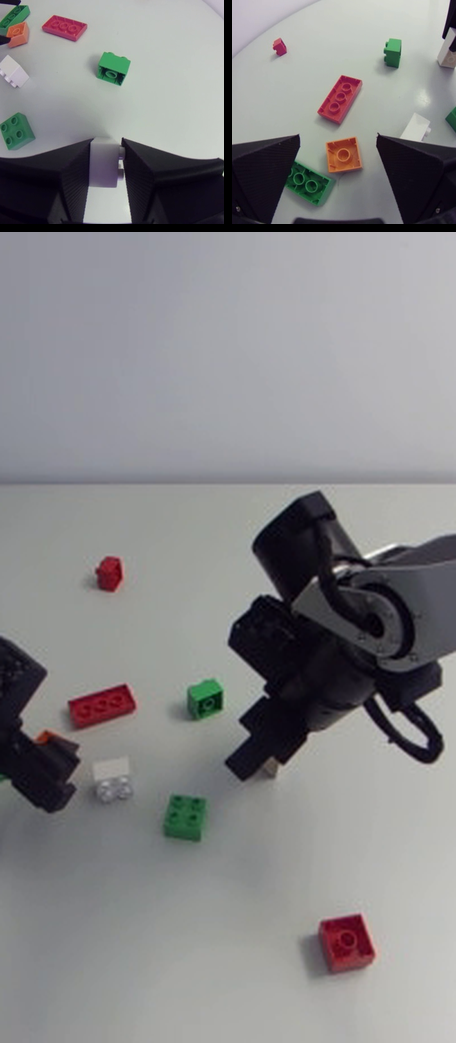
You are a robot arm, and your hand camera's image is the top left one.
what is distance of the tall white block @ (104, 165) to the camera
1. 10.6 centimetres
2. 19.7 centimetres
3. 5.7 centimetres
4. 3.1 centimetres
1.
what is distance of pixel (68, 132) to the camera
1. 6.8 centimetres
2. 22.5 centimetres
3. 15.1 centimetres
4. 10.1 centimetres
3.
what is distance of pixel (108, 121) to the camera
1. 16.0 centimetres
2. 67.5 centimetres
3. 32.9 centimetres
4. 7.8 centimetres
1.
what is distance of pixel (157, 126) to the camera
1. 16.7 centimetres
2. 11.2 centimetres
1.
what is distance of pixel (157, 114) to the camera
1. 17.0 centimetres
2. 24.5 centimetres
1.
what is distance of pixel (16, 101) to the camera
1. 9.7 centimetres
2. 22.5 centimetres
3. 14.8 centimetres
3.
